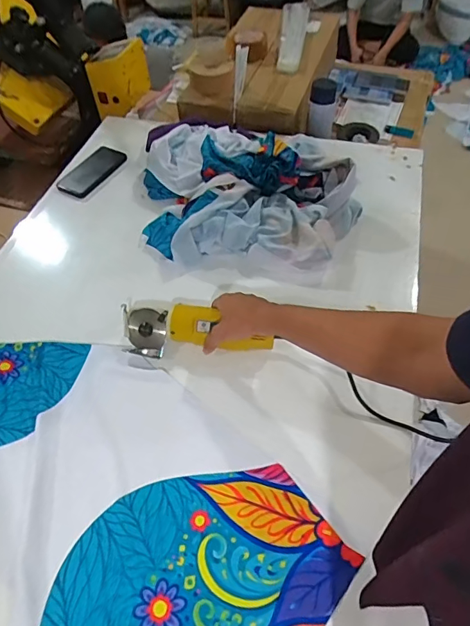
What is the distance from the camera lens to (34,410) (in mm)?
680

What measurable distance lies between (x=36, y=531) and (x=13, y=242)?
0.582 metres

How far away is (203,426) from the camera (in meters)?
0.657

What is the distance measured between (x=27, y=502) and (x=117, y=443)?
0.136m

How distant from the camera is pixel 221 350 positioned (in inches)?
28.46

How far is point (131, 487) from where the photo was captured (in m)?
0.633

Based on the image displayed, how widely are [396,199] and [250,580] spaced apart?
0.747 metres

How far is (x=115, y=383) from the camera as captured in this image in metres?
0.692

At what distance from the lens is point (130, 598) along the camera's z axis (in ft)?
1.737

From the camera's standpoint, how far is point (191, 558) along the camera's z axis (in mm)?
553

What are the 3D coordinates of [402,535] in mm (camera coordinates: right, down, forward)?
(157, 208, 419)

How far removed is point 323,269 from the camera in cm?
80.1

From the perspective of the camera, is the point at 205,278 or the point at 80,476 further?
the point at 205,278

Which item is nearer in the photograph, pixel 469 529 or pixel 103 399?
pixel 469 529

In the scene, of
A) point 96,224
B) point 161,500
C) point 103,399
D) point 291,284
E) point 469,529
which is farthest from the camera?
point 96,224

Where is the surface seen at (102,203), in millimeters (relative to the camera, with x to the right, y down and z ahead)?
(-284, -236, 962)

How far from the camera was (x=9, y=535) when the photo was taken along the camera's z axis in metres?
0.583

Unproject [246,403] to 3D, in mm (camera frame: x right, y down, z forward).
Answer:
(18, 136, 673)

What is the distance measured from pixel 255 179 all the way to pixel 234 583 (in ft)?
2.202

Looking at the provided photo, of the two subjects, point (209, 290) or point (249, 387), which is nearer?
point (249, 387)

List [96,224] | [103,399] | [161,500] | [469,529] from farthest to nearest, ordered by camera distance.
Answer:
[96,224] → [103,399] → [161,500] → [469,529]

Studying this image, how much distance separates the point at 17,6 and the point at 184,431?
50.44 inches

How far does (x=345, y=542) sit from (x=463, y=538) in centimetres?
29.4
